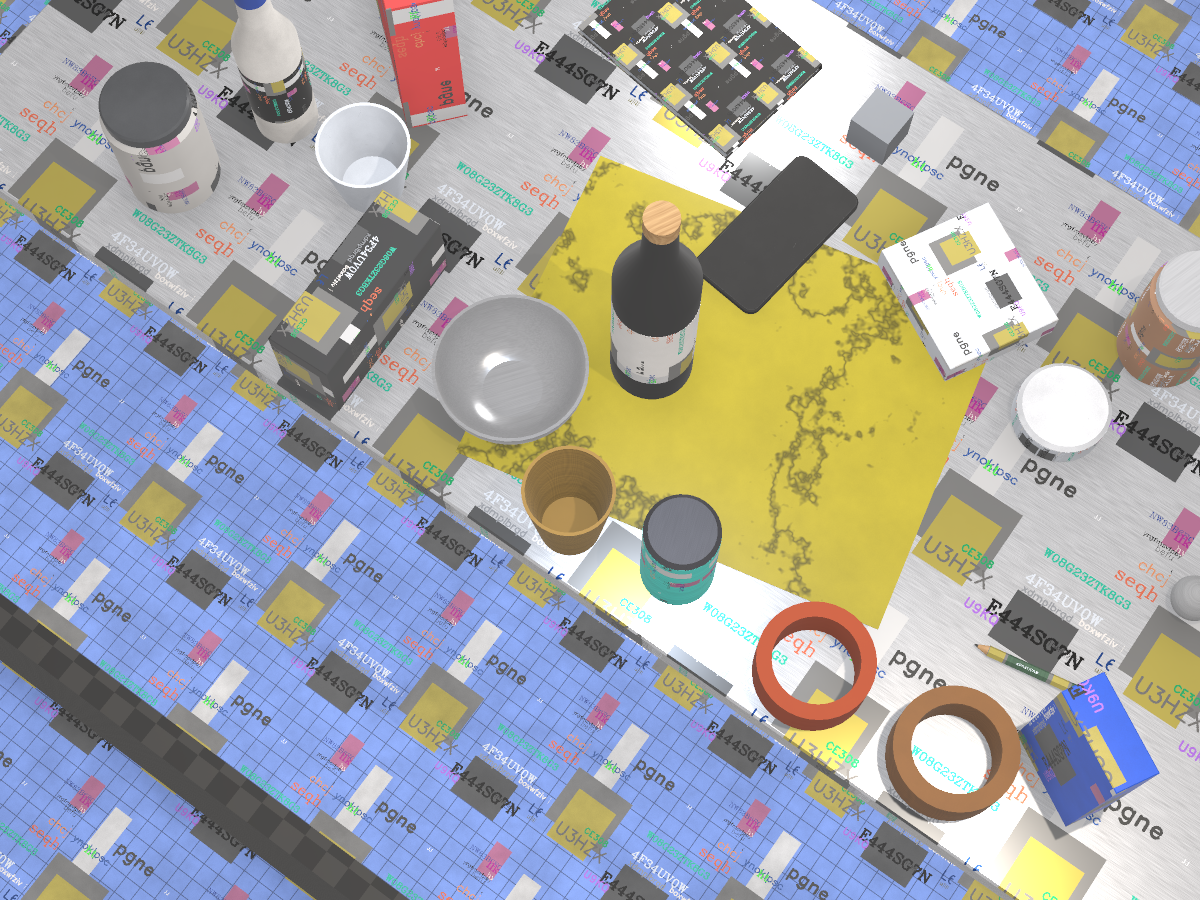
the jar at (159, 137) depth ... 174 cm.
sensor-to-box at (1086, 749) distance ... 155 cm.
the book at (704, 62) depth ... 192 cm.
the surface at (929, 174) distance from viewpoint ... 189 cm.
foreground pick, the surface at (179, 460) vs the surface at (385, 206) ... The surface at (385, 206).
the jar at (159, 137) ↔ the box at (1086, 749) distance ... 94 cm.
depth to the surface at (863, 193) ... 188 cm.
depth at the surface at (630, 333) ... 168 cm.
